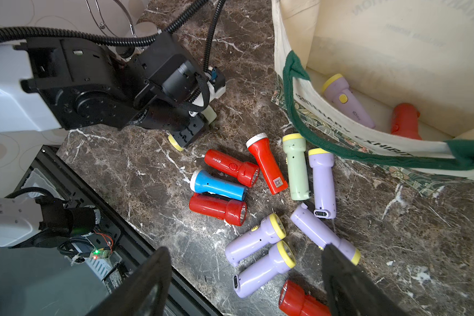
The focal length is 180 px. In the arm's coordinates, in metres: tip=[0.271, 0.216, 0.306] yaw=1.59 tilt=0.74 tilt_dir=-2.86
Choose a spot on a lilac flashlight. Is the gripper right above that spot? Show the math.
Lilac flashlight: at (348, 103)
Going straight down, the gripper lands at: (279, 215)
Error right in the image ≈ 0.139 m
Error up in the image ≈ 0.197 m
Image right, in the arm's axes = (cos(yaw), sin(yaw)) = (cos(1.59), sin(1.59)) = (-0.019, 1.000)
Image up, in the arm's axes = (-sin(yaw), cos(yaw)) = (-1.000, -0.019)
Move = error right × image right + error up × image up = 0.139 × (-0.019, 1.000) + 0.197 × (-1.000, -0.019) = (-0.200, 0.135) m
Goal = tip + move = (0.271, 0.216) + (-0.200, 0.135) = (0.071, 0.351) m
Distance to move = √((-0.200)² + 0.135²) = 0.241 m
Lined up (within 0.02 m)? 0.241 ≥ 0.02, so no
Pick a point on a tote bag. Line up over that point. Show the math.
Tote bag: at (382, 45)
Going straight down, the gripper lands at: (279, 215)
Error right in the image ≈ 0.183 m
Error up in the image ≈ 0.261 m
Image right, in the arm's axes = (cos(yaw), sin(yaw)) = (cos(1.59), sin(1.59)) = (-0.019, 1.000)
Image up, in the arm's axes = (-sin(yaw), cos(yaw)) = (-1.000, -0.019)
Move = error right × image right + error up × image up = 0.183 × (-0.019, 1.000) + 0.261 × (-1.000, -0.019) = (-0.264, 0.178) m
Goal = tip + move = (0.271, 0.216) + (-0.264, 0.178) = (0.007, 0.394) m
Distance to move = √((-0.264)² + 0.178²) = 0.318 m
Lined up before the move (within 0.02 m)? 0.318 ≥ 0.02, so no
